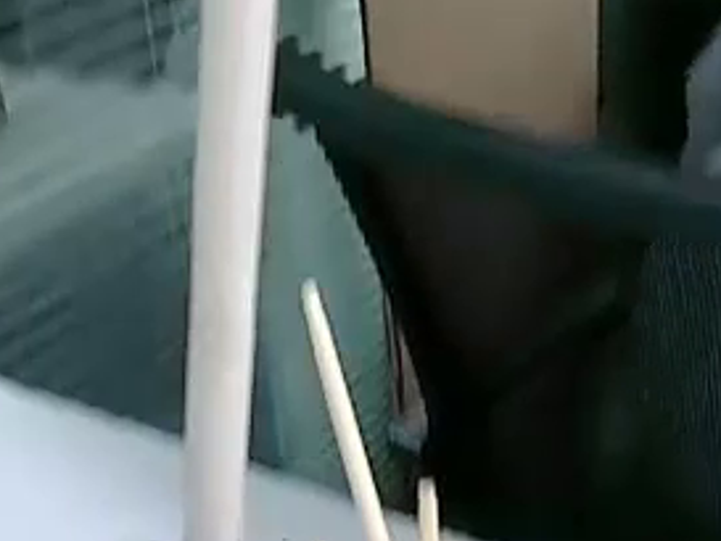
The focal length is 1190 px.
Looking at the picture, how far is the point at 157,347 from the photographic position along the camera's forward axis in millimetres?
1093

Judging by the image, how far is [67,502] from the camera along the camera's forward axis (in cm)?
59.4

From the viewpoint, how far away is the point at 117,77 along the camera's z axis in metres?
1.027

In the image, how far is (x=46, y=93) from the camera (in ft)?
3.136

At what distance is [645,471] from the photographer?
67.9 cm

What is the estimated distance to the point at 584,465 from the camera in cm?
70.7

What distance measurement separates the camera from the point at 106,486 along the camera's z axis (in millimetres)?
607

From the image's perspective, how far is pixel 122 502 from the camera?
592 millimetres

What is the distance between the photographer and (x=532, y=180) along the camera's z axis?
22.29 inches
